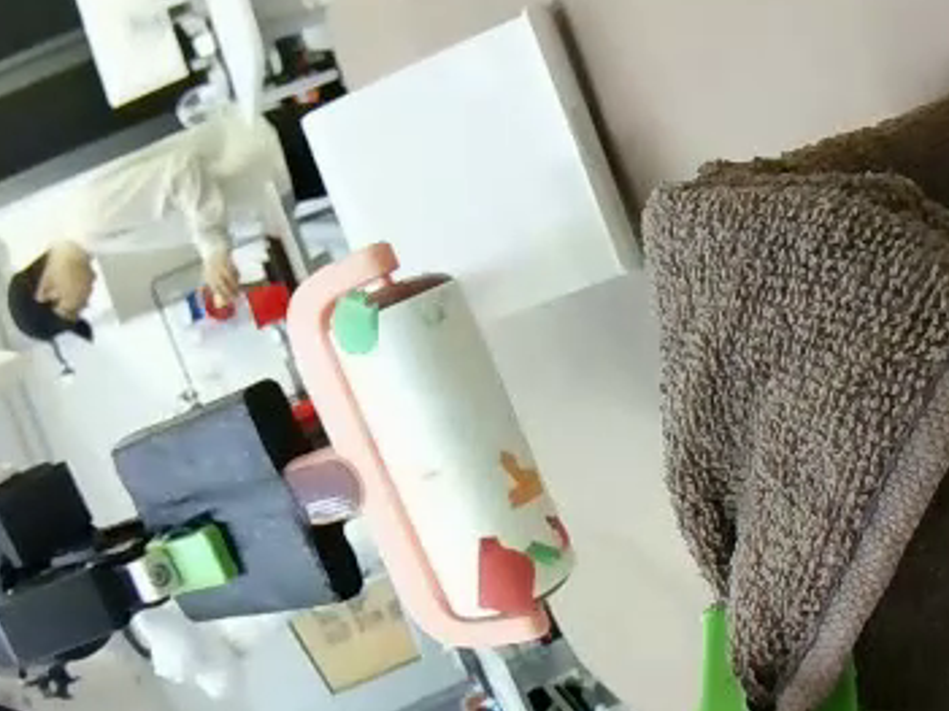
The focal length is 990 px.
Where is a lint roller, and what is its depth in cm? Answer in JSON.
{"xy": [398, 371], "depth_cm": 27.1}
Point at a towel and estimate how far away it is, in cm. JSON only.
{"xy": [844, 479], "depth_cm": 11.5}
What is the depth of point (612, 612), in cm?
64.5
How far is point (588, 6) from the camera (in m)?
0.322
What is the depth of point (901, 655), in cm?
14.6
